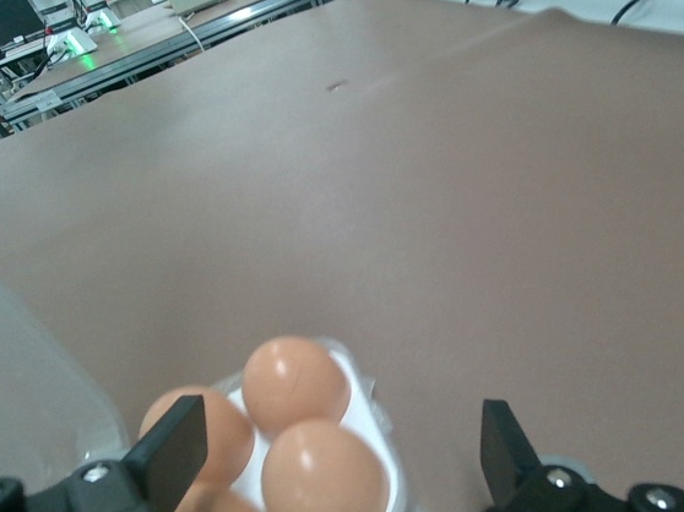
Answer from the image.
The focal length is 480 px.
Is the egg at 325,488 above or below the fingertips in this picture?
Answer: below
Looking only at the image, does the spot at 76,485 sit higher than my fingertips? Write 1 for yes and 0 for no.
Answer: 0
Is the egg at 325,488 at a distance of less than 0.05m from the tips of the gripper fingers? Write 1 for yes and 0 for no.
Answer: 1
